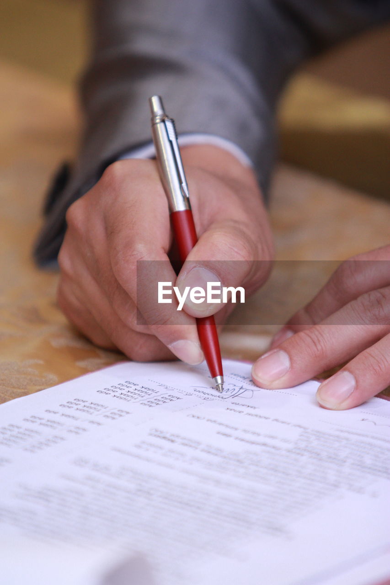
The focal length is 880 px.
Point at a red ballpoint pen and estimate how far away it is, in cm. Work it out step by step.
Pixel: (181, 219)
Edges: (156, 95), (219, 390)
Size in the image = √((219 - 156)² + (390 - 95)²) = 302 px
Actual size ≈ 12.4 cm
Depth = focal length × actual size / size in the image = 880 × 12.4 / 302 = 36.1 cm
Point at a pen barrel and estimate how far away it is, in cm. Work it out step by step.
Pixel: (202, 323)
Edges: (179, 212), (216, 375)
Size in the image = √((216 - 179)² + (375 - 212)²) = 167 px
Actual size ≈ 6.6 cm
Depth = focal length × actual size / size in the image = 880 × 6.6 / 167 = 34.8 cm
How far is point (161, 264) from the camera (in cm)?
34.4
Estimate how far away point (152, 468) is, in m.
0.286
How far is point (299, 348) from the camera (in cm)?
34.4
